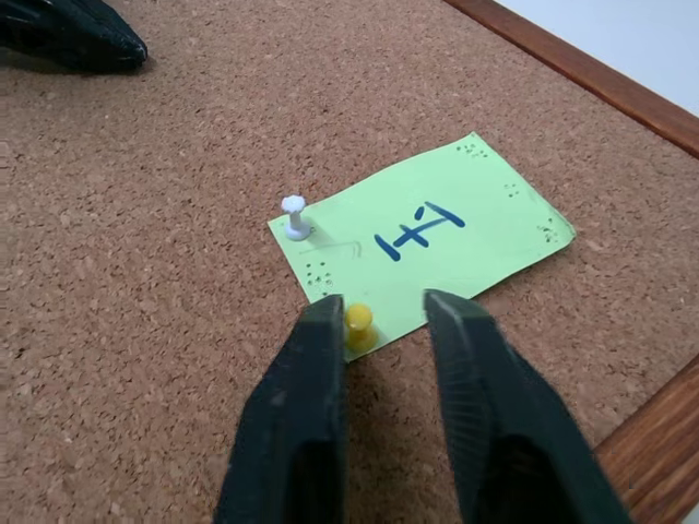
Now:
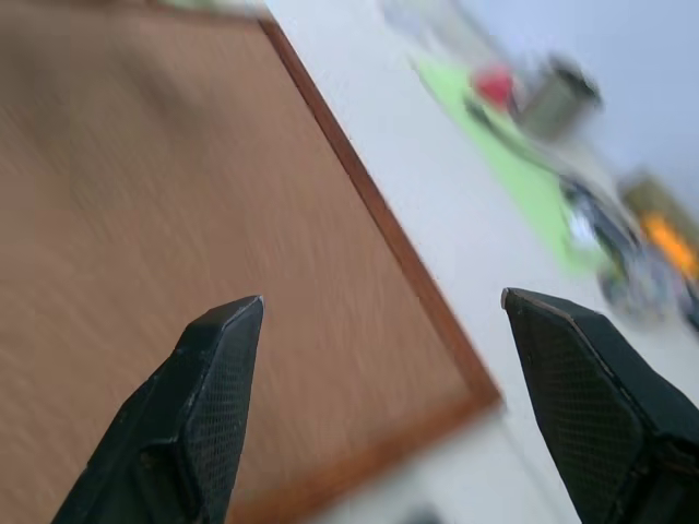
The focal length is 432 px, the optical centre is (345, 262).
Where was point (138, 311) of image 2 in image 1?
[187, 254]
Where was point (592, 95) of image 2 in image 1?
out of view
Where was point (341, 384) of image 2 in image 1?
[567, 292]
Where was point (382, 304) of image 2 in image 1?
[583, 152]
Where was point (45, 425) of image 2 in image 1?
[64, 470]
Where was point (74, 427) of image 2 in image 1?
[114, 464]
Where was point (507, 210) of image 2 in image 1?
out of view
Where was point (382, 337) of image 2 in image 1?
[607, 201]
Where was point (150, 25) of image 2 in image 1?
out of view
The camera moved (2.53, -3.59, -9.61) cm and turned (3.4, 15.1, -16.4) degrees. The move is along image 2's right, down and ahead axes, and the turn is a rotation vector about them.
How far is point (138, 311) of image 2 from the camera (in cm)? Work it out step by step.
In image 1: (187, 254)
Lens distortion: small
Without the rotation = (187, 254) rotated by (-3.4, -15.1, 16.4) degrees = (49, 212)
Parallax in y = 212 − 311 = -99 px
Pixels from centre = 212 − 262 = -50 px
Depth = (focal length × move down − pixels from centre × move ahead) / parallax = (432 × (-3.59) − (-50) × (-9.61)) / (-99) = (-1550.88 − 480.5) / (-99) = -2031.38 / (-99) = 20.5 cm
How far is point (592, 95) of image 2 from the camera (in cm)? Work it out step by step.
In image 1: out of view, so can't triangulate
Depth by eye ≈ 48.8 cm
